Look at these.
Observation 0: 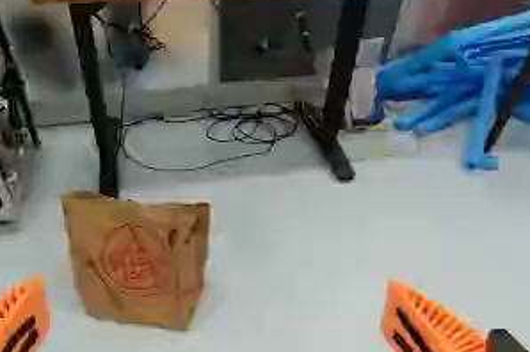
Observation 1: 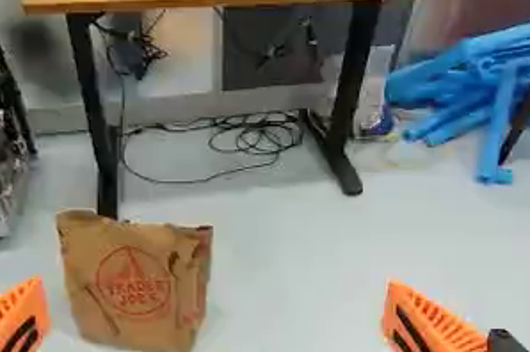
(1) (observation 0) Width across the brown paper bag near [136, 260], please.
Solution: 13.6 in
